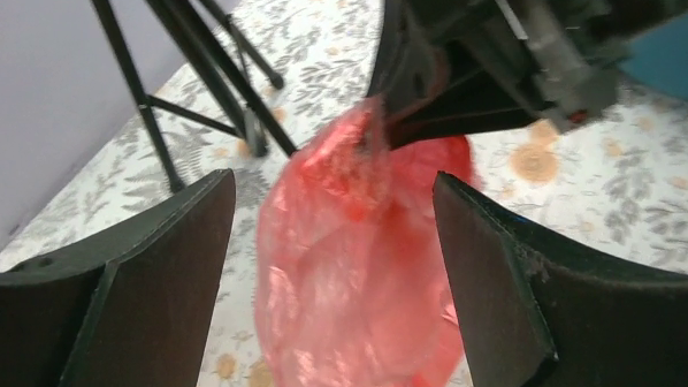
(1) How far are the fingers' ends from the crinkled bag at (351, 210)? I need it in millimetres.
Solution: 15 millimetres
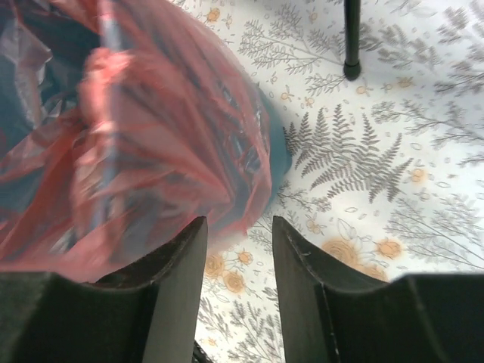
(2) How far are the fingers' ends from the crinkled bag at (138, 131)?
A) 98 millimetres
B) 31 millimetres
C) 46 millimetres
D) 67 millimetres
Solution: D
